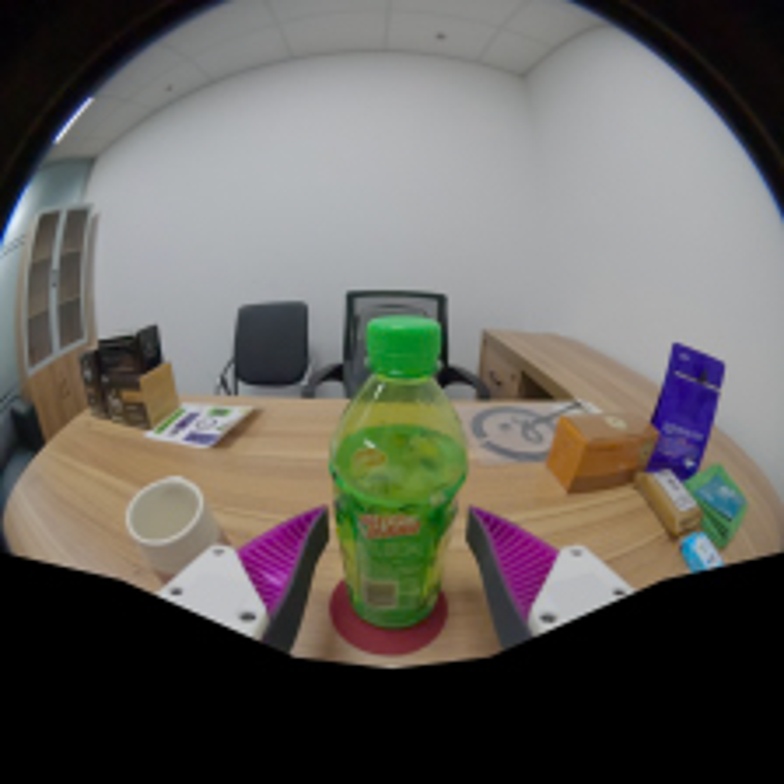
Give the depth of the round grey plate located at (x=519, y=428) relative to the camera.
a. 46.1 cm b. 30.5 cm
a. 46.1 cm

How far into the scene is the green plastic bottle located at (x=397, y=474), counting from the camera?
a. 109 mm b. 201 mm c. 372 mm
a. 109 mm

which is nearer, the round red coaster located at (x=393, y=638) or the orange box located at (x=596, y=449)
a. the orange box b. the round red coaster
b. the round red coaster

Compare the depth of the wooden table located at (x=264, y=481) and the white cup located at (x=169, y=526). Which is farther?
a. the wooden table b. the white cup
a. the wooden table

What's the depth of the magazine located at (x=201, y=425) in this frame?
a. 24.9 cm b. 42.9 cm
b. 42.9 cm

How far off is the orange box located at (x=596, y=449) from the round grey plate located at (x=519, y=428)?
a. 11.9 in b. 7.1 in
b. 7.1 in

